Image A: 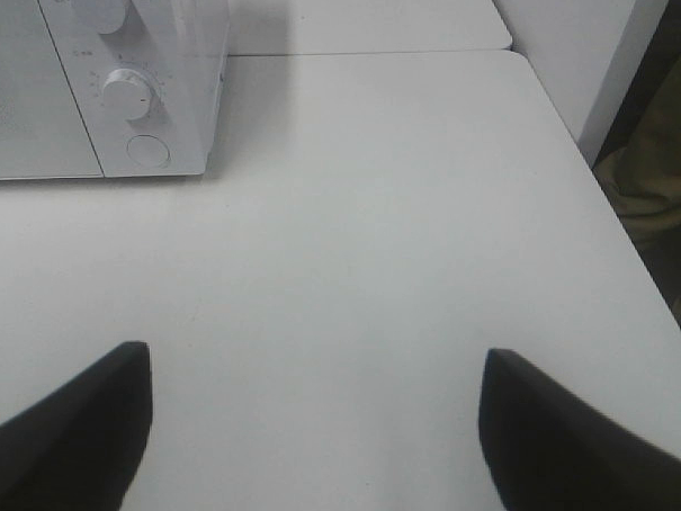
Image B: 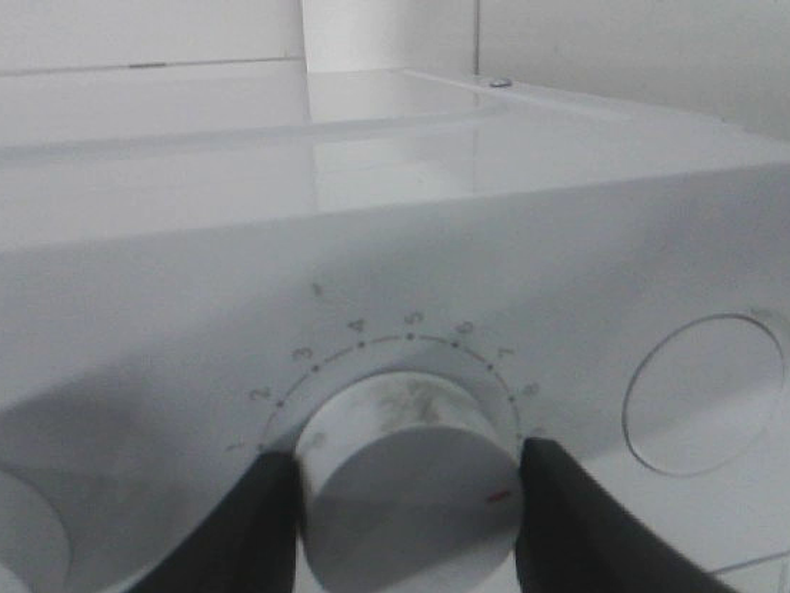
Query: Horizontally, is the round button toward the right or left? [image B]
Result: right
